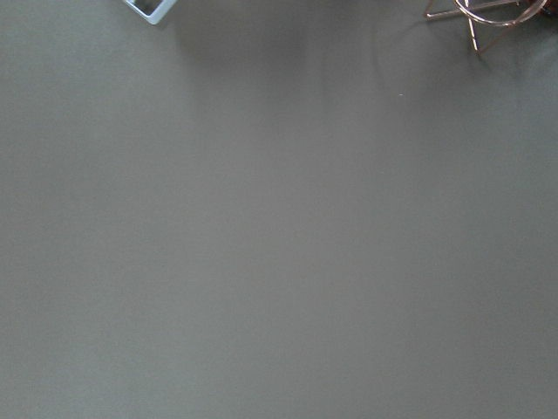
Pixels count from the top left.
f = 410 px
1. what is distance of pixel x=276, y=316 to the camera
0.38 m
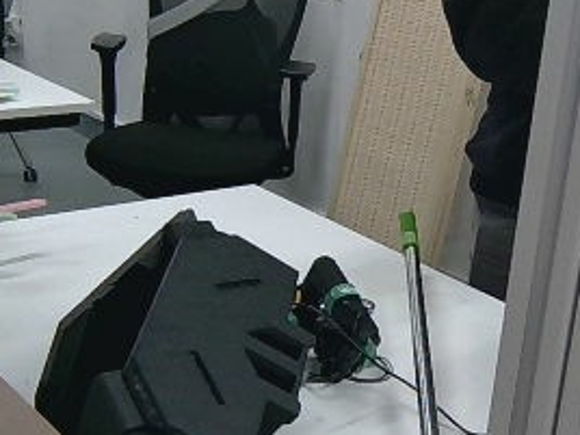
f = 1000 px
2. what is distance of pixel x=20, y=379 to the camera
1.07 m
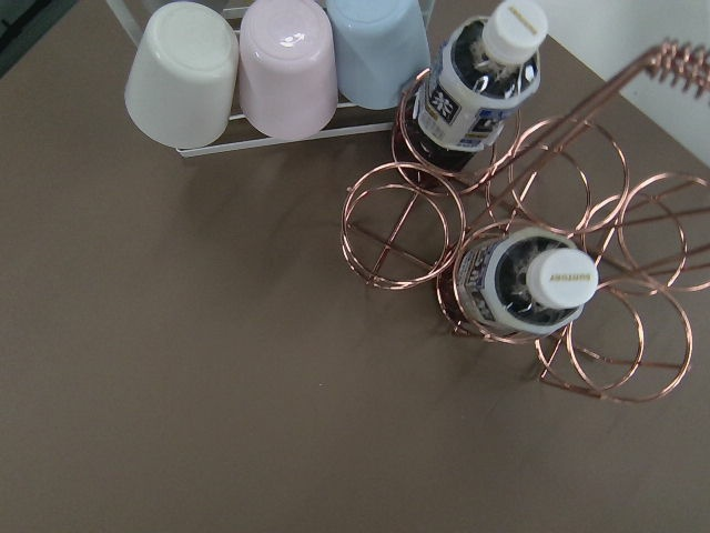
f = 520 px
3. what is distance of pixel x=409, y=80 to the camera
0.38 m
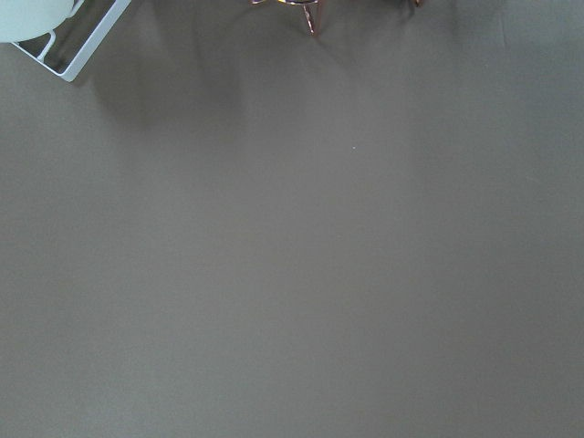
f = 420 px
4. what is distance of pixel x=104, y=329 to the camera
0.35 m
